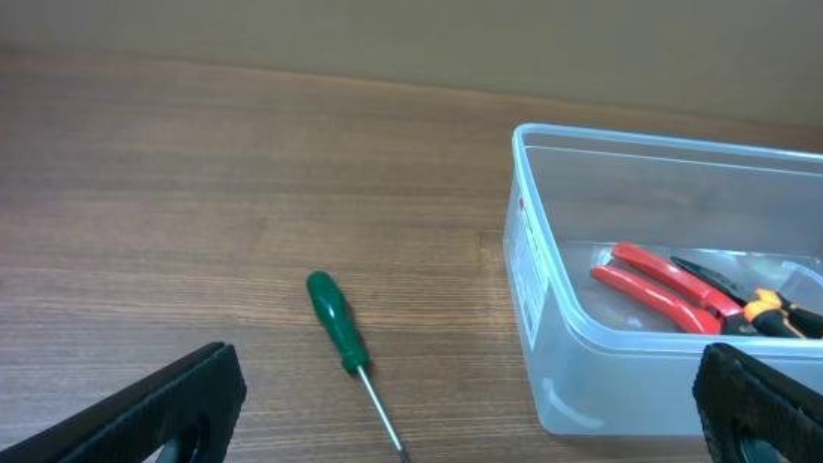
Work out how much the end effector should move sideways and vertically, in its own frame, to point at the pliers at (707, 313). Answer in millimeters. 156 millimeters to the right, 140 millimeters down.
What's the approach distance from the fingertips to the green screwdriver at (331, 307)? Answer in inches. About 6.2 inches.
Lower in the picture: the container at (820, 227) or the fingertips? The fingertips.
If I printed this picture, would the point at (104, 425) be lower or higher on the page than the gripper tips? Lower.
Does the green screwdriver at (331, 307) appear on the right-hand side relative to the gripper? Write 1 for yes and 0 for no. 0
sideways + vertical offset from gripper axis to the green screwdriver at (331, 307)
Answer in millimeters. 84 millimeters to the left, 112 millimeters down.
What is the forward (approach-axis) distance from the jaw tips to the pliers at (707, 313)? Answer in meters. About 0.184 meters.
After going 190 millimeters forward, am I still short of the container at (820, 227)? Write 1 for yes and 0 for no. 1
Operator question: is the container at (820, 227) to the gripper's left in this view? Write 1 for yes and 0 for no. 0
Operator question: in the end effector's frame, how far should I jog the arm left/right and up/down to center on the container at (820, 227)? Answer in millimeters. 294 millimeters to the right, 130 millimeters down.
